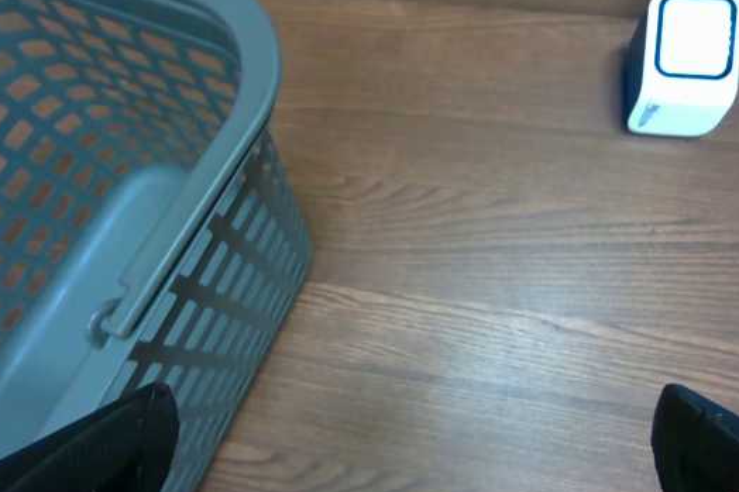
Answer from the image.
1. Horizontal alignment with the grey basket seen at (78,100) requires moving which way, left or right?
Left
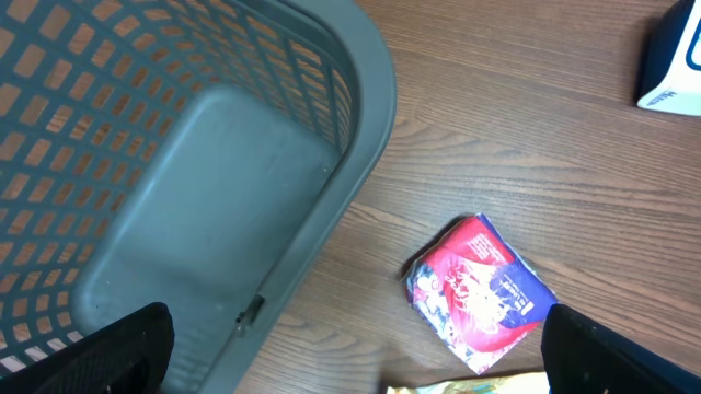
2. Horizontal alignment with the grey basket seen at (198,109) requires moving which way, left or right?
Left
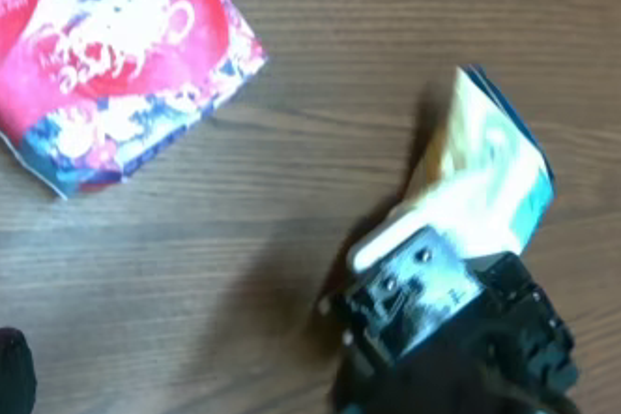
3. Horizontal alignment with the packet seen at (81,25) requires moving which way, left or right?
Left
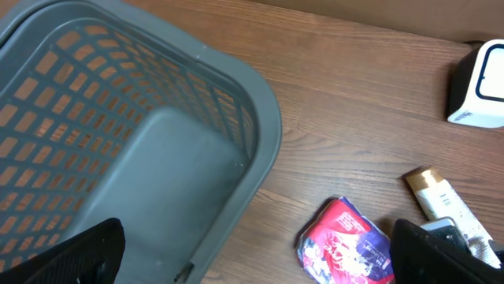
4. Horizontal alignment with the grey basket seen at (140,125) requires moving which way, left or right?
Left
